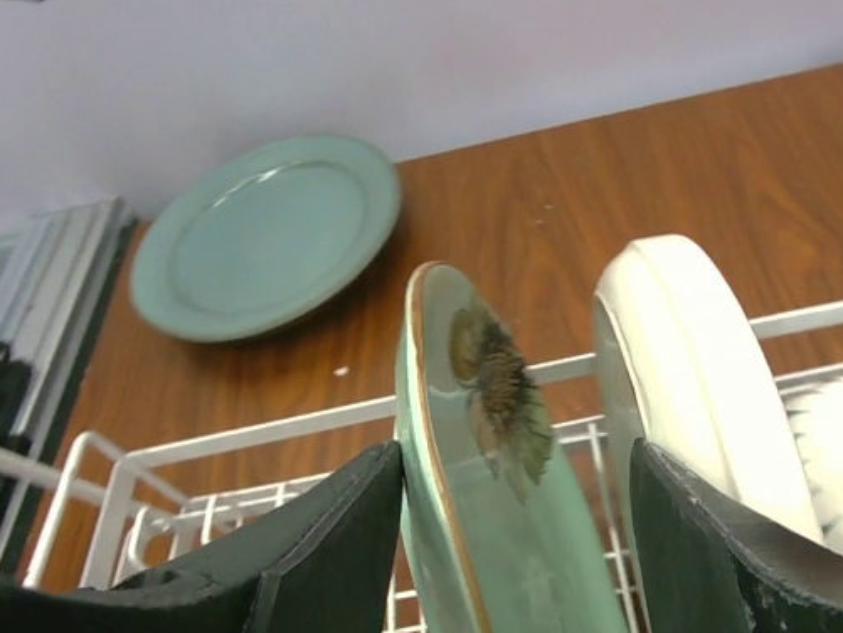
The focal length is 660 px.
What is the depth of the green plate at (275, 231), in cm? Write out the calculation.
True size ≈ 21.8 cm
Opposite edges: (138, 312), (392, 166)
Size in the image = √((392 - 138)² + (312 - 166)²) = 293 px
Depth = focal length · true size / size in the image = 660 · 21.8 / 293 = 49.1 cm
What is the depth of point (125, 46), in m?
0.53
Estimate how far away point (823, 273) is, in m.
0.43
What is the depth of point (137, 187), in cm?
63.1
